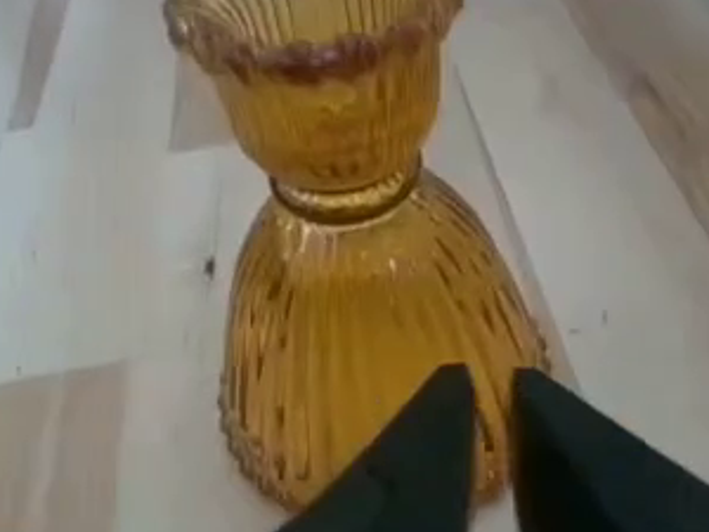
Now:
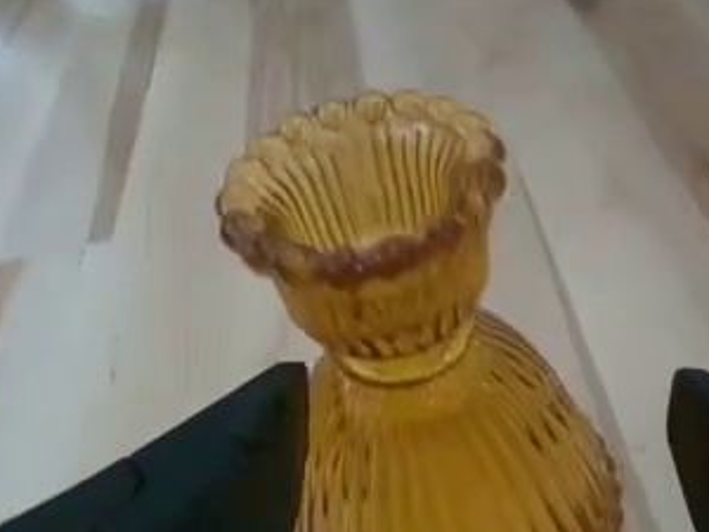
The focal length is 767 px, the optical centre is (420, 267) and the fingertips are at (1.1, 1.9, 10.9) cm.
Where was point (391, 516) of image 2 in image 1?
[328, 372]
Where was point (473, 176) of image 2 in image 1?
out of view
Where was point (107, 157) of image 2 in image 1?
[28, 49]
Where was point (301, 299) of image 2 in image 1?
[249, 106]
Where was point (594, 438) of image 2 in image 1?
[526, 317]
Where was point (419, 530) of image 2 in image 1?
[356, 383]
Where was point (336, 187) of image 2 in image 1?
[293, 14]
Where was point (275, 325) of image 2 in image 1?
[205, 215]
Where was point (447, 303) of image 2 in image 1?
[396, 131]
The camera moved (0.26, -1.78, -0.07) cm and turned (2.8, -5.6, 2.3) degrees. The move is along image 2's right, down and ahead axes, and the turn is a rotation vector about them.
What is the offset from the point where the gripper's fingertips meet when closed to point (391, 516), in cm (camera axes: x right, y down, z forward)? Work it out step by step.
In image 1: (328, 372)
Lens distortion: small
Corrected for the turn = (328, 372) rotated by (-2.8, 5.6, -2.3) degrees = (408, 412)
Disparity in y = 412 - 516 = -104 px
Pixels from centre = 412 - 267 = 145 px
Depth = (focal length * move down - pixels from centre * move ahead) / disparity = (767 * (-1.78) - 145 * (-0.07)) / (-104) = (-1365.26 - (-10.15)) / (-104) = -1355.11 / (-104) = 13.0 cm
Right of the camera = (x - centre x) * depth / focal length = (391 - 420) * 13.0 / 767 = -0.5 cm
Down from the camera = (y - centre y) * depth / focal length = (516 - 267) * 13.0 / 767 = 4.2 cm
From the fingertips = (right, down, depth) - fingertips = (-0.5, 4.2, 13.0) - (1.1, 1.9, 10.9) = (-1.6, 2.3, 2.1) cm
Between the fingers? no
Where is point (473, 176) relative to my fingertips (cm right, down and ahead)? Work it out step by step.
In image 1: out of view, so can't triangulate
Depth ≈ 10.6 cm
Right of the camera = (x - centre x) * depth / focal length = (473 - 420) * 10.6 / 767 = 0.7 cm
Down from the camera = (y - centre y) * depth / focal length = (176 - 267) * 10.6 / 767 = -1.3 cm
From the fingertips = (right, down, depth) - fingertips = (0.7, -1.3, 10.6) - (1.1, 1.9, 10.9) = (-0.4, -3.2, -0.3) cm
Between the fingers? no
